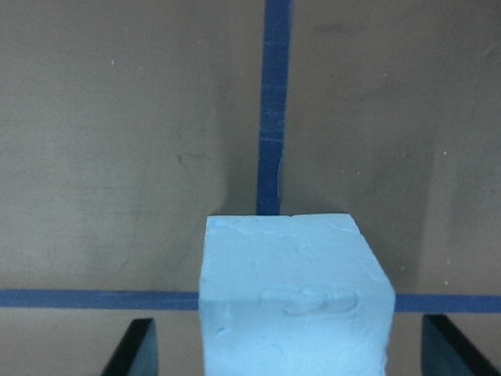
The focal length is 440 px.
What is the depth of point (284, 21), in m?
0.160
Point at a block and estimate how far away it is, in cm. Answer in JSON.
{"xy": [296, 292], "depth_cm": 13.3}
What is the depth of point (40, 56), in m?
0.162
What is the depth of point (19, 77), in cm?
16.4
